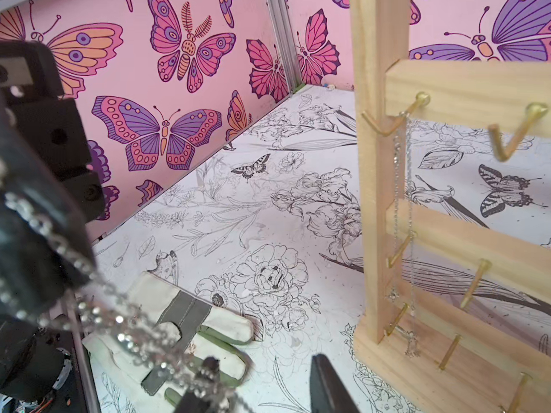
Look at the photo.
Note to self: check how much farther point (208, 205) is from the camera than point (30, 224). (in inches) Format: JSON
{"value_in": 20.4}
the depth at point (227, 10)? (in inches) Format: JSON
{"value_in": 26.7}
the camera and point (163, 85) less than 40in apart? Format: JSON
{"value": true}
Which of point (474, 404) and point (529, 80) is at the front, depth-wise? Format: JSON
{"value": "point (529, 80)"}
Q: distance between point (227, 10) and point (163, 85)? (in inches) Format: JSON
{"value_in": 8.9}
